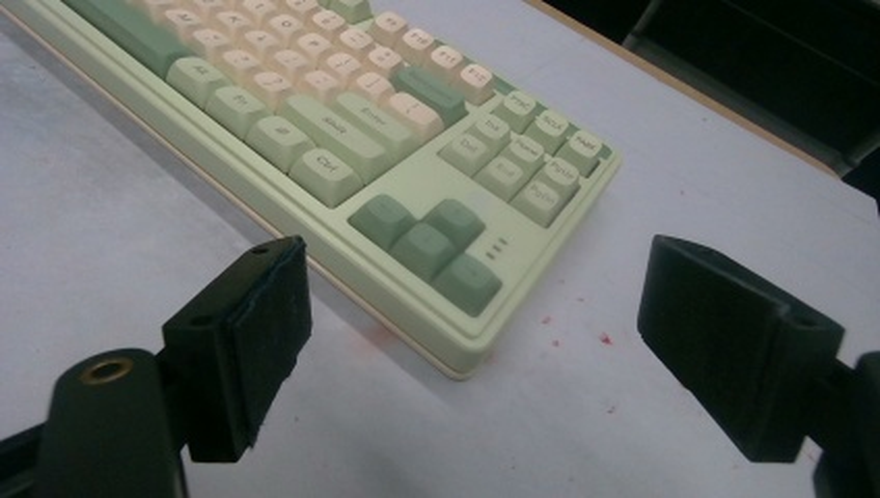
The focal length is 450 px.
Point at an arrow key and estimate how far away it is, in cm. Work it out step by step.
Pixel: (424, 243)
Opposite edges: (406, 232), (442, 267)
Size in pixels = sqrt((442 - 406)^2 + (267 - 232)^2) = 50 px
True size: about 1.7 cm
Depth = focal length * true size / size in pixels = 450 * 1.7 / 50 = 15.3 cm
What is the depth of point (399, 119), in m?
0.201
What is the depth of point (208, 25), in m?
0.209
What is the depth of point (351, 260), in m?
0.156
